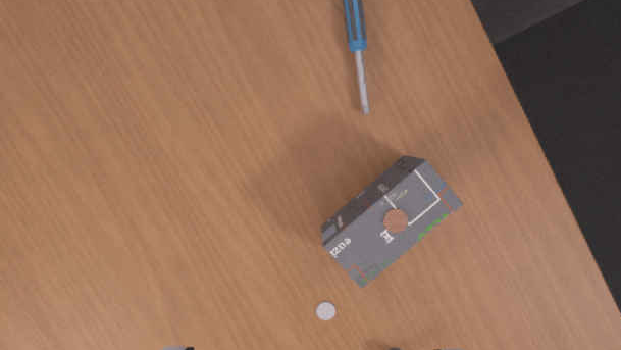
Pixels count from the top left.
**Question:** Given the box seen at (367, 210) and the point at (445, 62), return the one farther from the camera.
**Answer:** The point at (445, 62).

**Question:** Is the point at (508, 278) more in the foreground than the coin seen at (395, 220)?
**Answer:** No.

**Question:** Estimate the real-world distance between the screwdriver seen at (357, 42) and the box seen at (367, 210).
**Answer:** Roughly 180 mm.

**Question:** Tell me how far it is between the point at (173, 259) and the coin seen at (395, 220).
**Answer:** Roughly 263 mm.

